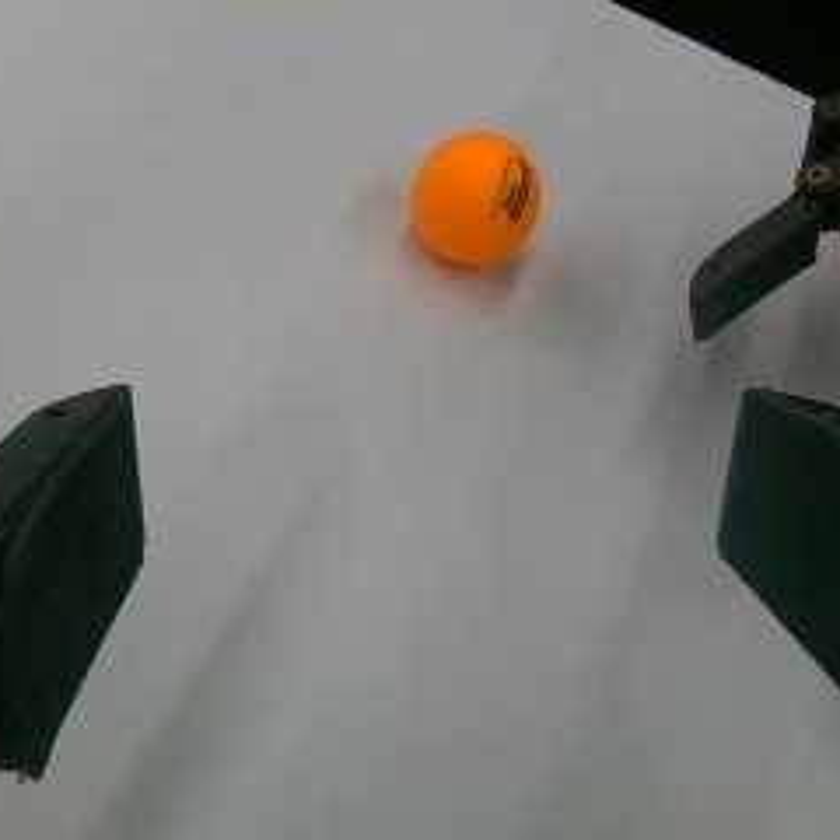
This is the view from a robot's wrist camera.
- Quick check: width of the ball in centimetres? A rough figure will do.
- 4 centimeters
